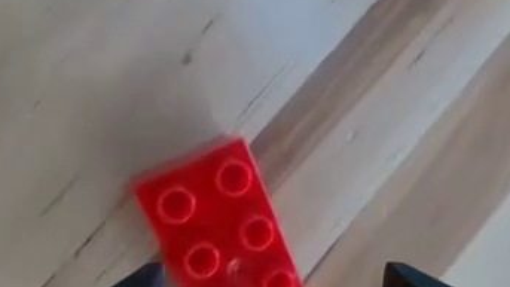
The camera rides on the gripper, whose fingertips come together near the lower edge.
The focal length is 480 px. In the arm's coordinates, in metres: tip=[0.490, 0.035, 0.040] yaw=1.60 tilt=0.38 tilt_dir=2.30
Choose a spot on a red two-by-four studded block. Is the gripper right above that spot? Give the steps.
Red two-by-four studded block: pixel (228, 262)
Going straight down, the gripper lands at: (247, 259)
Gap right in the image ≈ -0.005 m
Gap up in the image ≈ 0.000 m
Image right, in the arm's axes = (cos(yaw), sin(yaw)) = (cos(1.60), sin(1.60)) = (-0.029, 1.000)
Image up, in the arm's axes = (-sin(yaw), cos(yaw)) = (-1.000, -0.029)
Move = gap right · image right + gap up · image up = -0.005 · (-0.029, 1.000) + 0.000 · (-1.000, -0.029) = (0.000, -0.005) m
Target = tip + move = (0.490, 0.035) + (0.000, -0.005) = (0.490, 0.030) m
Length of the move = √(0.000² + (-0.005)²) = 0.005 m
Lined up (within 0.02 m)? 0.005 < 0.02, so yes
